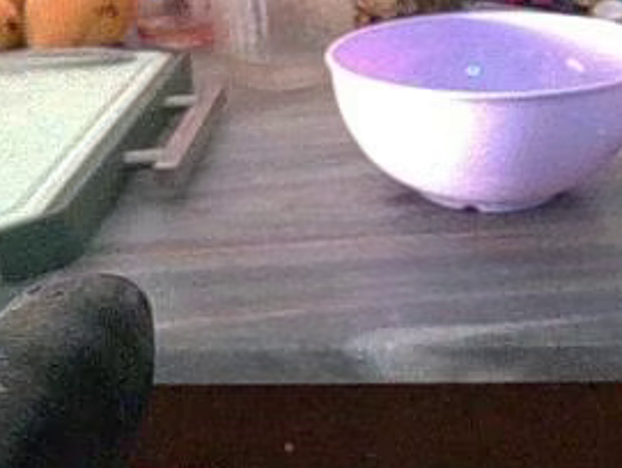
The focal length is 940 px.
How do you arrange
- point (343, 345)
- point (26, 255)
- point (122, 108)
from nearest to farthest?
point (343, 345)
point (26, 255)
point (122, 108)

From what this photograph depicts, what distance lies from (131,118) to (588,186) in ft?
0.75

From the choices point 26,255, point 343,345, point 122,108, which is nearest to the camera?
point 343,345

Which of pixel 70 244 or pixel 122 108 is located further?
pixel 122 108

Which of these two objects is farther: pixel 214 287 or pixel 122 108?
pixel 122 108

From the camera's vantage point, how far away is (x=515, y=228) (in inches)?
14.70

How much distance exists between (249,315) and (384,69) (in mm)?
158

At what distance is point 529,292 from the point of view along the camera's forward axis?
12.83 inches

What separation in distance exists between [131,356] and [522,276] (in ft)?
0.86

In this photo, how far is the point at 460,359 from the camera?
0.30 meters

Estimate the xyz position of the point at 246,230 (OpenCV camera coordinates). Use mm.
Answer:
(-27, -1, 392)

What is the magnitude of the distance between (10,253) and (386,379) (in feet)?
0.50

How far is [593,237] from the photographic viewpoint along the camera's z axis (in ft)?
1.19

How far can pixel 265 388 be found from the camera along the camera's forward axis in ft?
1.03

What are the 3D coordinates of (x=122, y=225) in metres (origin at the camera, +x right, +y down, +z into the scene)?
(-0.080, -0.003, 0.403)

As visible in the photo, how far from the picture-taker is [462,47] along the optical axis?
453mm

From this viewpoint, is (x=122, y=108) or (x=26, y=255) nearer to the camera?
(x=26, y=255)

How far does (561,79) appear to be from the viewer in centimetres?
44.0

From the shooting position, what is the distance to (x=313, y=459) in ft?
1.10

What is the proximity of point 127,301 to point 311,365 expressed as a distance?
0.22 meters

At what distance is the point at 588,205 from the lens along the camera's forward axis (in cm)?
38.7

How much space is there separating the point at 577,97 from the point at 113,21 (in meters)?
0.43

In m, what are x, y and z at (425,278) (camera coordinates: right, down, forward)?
(0.042, 0.016, 0.341)
